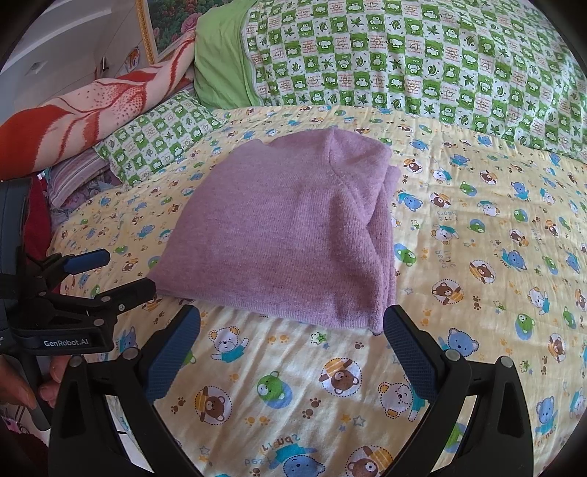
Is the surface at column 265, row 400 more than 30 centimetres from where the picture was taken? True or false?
false

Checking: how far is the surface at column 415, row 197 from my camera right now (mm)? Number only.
265

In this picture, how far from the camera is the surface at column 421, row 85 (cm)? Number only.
32.2

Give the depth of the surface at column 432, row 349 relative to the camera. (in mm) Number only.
67

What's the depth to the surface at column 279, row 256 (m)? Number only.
0.174

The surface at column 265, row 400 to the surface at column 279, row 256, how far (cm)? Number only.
11.0

